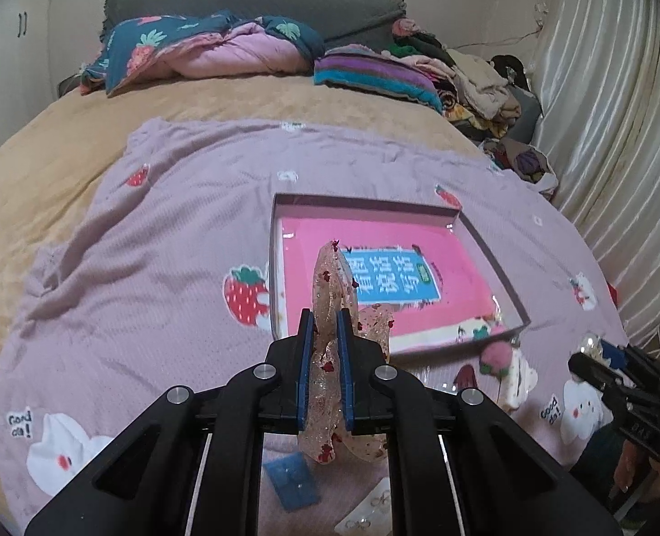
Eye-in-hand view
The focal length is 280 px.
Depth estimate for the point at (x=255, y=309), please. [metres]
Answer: 0.274
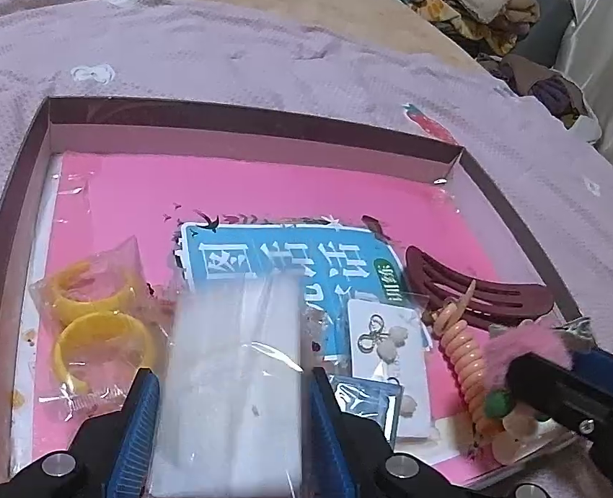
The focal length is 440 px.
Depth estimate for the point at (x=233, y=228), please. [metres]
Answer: 0.233
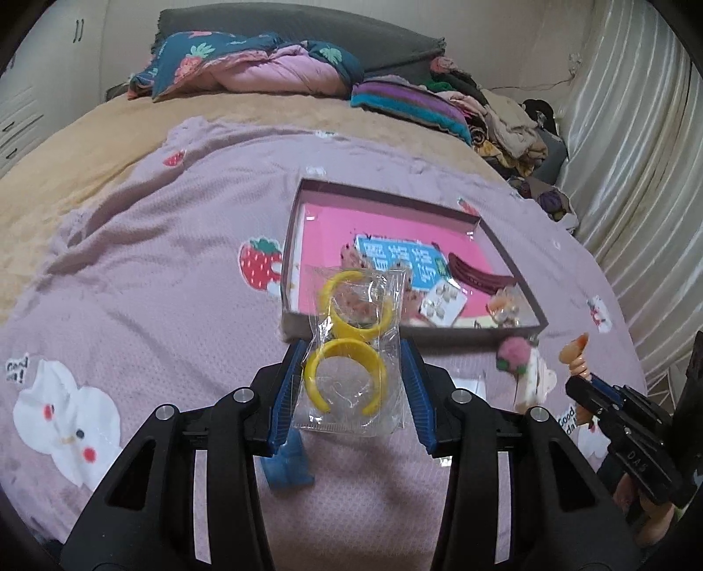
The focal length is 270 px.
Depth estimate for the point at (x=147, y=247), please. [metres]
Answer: 0.238
